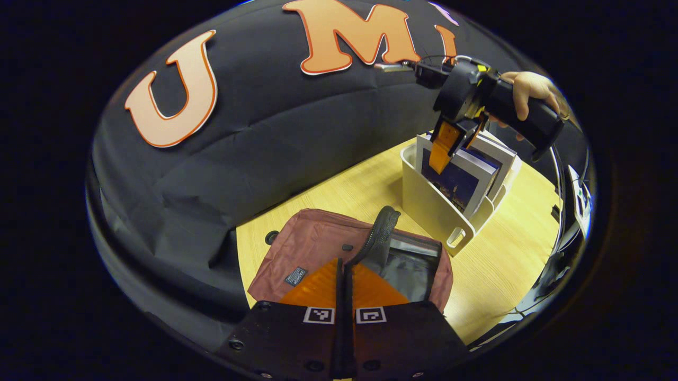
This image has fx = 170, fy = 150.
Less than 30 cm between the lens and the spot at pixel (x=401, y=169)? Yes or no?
no
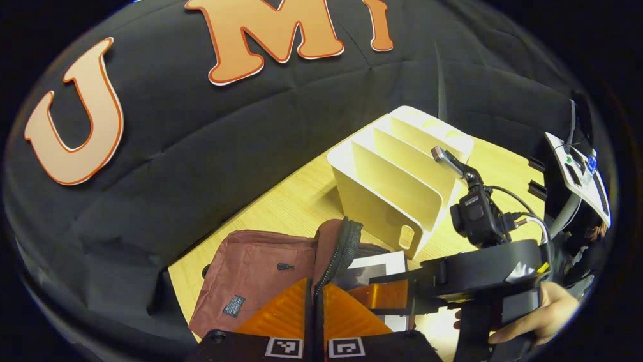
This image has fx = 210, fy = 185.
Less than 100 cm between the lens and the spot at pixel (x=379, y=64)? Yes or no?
yes
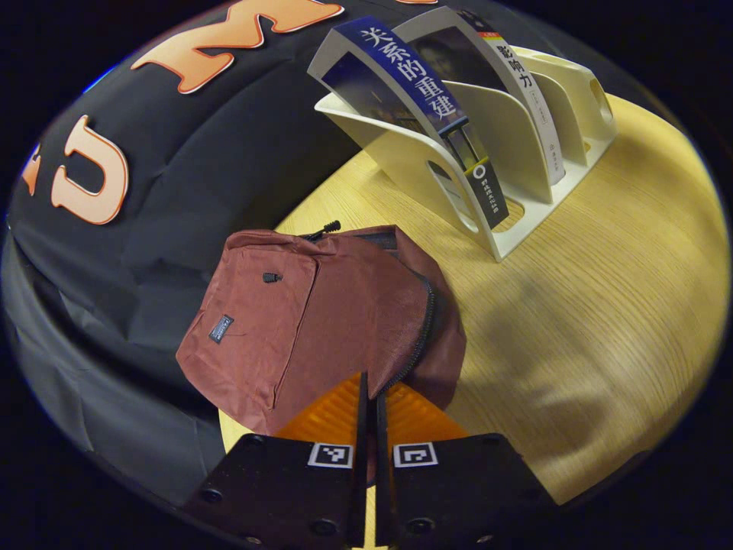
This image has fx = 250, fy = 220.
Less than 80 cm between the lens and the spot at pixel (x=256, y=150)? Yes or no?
yes
